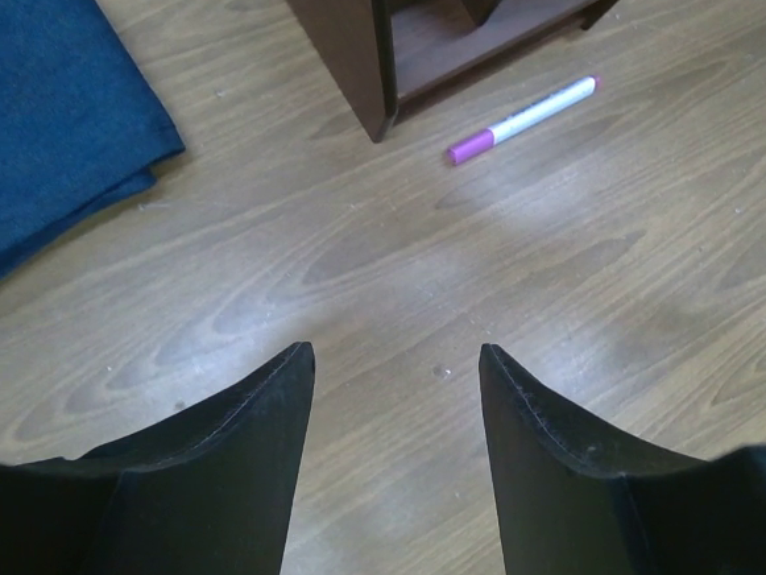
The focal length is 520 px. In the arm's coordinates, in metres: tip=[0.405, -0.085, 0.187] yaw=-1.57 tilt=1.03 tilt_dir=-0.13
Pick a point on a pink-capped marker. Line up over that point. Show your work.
Pink-capped marker: pixel (521, 121)
Spot straight below the gripper: (350, 360)
Gap right in the image: about 0.109 m
Gap up in the image: about 0.156 m
Image right, in the arm's axes = (cos(yaw), sin(yaw)) = (cos(-1.57), sin(-1.57)) = (0.001, -1.000)
Image up, in the arm's axes = (-sin(yaw), cos(yaw)) = (1.000, 0.001)
Move = gap right * image right + gap up * image up = 0.109 * (0.001, -1.000) + 0.156 * (1.000, 0.001) = (0.156, -0.109) m
New position = tip + move = (0.405, -0.085) + (0.156, -0.109) = (0.561, -0.194) m
Length of the move = sqrt(0.156^2 + (-0.109)^2) = 0.190 m
Already lined up (within 0.02 m)? 0.190 >= 0.02, so no
